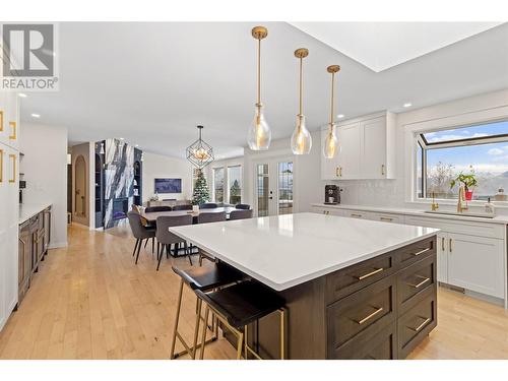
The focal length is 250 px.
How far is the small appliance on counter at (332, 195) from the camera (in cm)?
437.9
